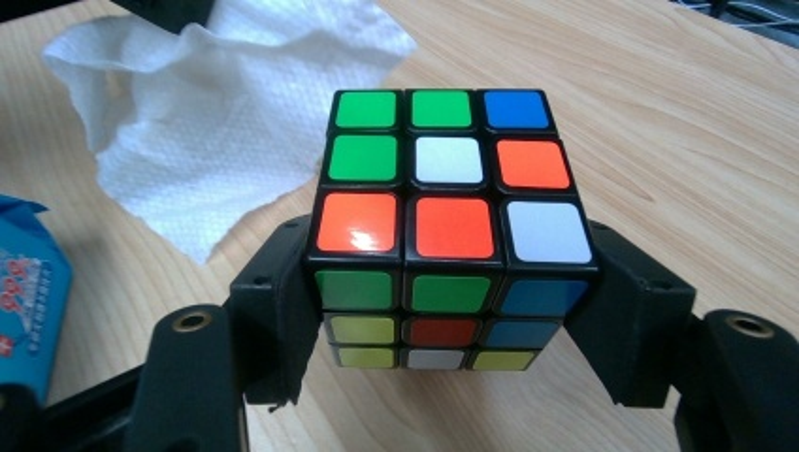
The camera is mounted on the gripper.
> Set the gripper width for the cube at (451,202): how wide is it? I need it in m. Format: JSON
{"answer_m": 0.048}
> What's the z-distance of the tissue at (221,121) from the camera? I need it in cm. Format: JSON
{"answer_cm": 19.0}
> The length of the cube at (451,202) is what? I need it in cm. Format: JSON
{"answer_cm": 6.9}
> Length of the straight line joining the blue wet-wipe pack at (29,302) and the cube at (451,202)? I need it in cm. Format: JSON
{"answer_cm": 16.3}
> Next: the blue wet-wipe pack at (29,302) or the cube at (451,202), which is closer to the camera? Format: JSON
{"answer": "cube"}
